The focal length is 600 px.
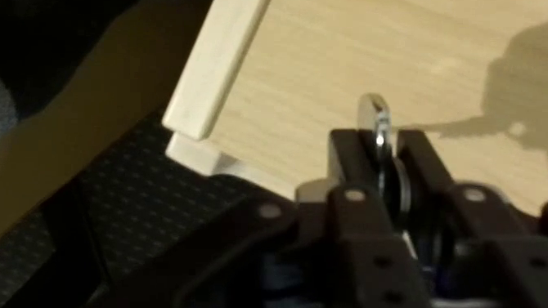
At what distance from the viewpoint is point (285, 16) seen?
0.735 ft

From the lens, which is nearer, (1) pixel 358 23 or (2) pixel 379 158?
(2) pixel 379 158

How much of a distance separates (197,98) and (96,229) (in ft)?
3.001

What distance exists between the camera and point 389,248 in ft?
0.337

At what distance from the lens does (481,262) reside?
0.107 metres

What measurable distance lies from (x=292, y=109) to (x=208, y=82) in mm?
35

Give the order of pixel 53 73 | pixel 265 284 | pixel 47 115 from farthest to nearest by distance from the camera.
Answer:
pixel 47 115
pixel 53 73
pixel 265 284

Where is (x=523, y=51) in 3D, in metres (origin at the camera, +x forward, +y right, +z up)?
(0.218, 0.092, 0.038)

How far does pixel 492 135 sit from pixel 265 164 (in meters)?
0.089

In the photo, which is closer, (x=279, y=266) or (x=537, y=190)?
(x=279, y=266)

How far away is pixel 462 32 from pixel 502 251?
13.5 centimetres

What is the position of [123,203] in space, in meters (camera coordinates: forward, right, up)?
(1.072, -0.266, -0.086)

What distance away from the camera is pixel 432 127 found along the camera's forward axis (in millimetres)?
231

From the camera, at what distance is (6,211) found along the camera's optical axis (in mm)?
371

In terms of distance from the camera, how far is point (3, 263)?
1143 millimetres

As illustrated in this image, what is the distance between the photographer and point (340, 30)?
22.3 centimetres

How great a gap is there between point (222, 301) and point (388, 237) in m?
0.031

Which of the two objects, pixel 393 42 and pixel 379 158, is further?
pixel 393 42

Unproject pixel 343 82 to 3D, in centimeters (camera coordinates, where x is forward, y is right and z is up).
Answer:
(22.9, 2.7, 2.8)

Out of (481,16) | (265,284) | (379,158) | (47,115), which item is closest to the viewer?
(265,284)

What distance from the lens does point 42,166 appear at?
15.41 inches

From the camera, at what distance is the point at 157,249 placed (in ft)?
3.603

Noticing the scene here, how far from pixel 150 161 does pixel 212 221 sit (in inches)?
37.35
